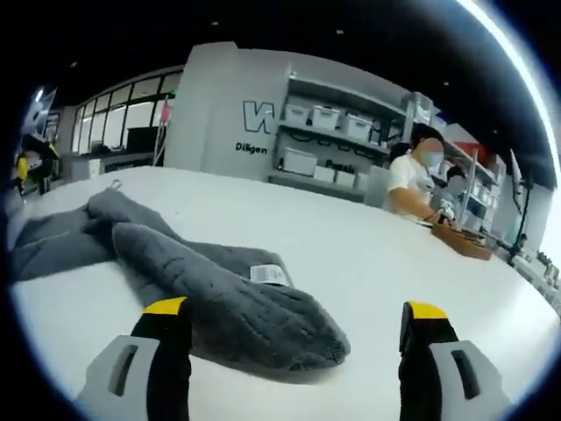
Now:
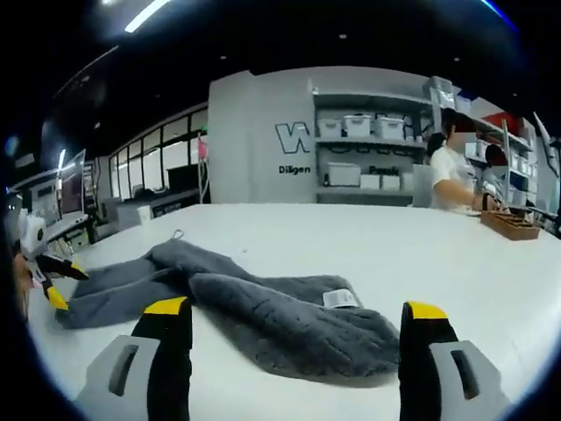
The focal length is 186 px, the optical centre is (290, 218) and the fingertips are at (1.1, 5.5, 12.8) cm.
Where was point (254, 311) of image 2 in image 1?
[164, 269]
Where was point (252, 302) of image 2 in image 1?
[163, 257]
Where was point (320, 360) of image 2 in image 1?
[234, 342]
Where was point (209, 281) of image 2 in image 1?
[128, 230]
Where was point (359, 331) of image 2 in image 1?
[286, 313]
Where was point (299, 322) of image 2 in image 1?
[212, 289]
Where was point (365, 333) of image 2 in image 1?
[292, 317]
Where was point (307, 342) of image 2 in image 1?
[218, 315]
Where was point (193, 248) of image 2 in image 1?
[125, 199]
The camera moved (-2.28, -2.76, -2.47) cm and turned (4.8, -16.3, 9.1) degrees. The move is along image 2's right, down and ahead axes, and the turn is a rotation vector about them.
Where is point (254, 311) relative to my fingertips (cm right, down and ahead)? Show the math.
Match in image 1: (164, 269)
Lens distortion: large, but it has little effect on this depth
Without the rotation = (164, 269) rotated by (-4.8, 16.3, -9.1) degrees = (237, 292)
Disparity in y = 292 - 311 = -19 px
Pixels from centre = 292 - 218 = 74 px
Depth = (focal length * move down - pixels from centre * move ahead) / disparity = (186 * (-2.76) - 74 * (-2.47)) / (-19) = (-513.36 - (-182.78)) / (-19) = -330.58 / (-19) = 17.4 cm
Right of the camera: about -3.7 cm
Down from the camera: about 9.7 cm
Offset = (right, down, depth) - fingertips = (-3.7, 9.7, 17.4) - (1.1, 5.5, 12.8) = (-4.8, 4.2, 4.6) cm
Is that point where the fingertips would close? no
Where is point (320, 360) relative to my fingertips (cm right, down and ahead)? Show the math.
Match in image 1: (234, 342)
Lens distortion: too large to triangulate
Estimated depth: about 13.6 cm
Right of the camera: about 2.8 cm
Down from the camera: about 13.4 cm
Offset = (right, down, depth) - fingertips = (2.8, 13.4, 13.6) - (1.1, 5.5, 12.8) = (1.7, 7.9, 0.8) cm
Is that point where the fingertips would close? no
